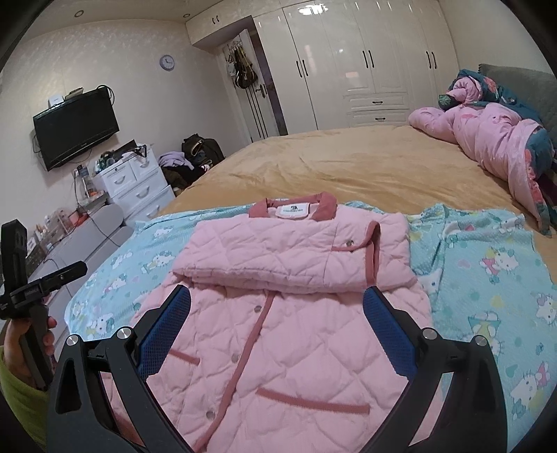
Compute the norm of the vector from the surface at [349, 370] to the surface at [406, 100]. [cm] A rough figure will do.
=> 274 centimeters
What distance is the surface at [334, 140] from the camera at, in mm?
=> 1256 millimeters
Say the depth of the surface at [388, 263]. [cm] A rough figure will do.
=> 33 centimeters
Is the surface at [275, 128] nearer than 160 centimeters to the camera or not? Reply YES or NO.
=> NO
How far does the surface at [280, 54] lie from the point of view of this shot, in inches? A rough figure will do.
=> 78 inches
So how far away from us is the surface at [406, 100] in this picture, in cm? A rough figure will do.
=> 184 centimeters
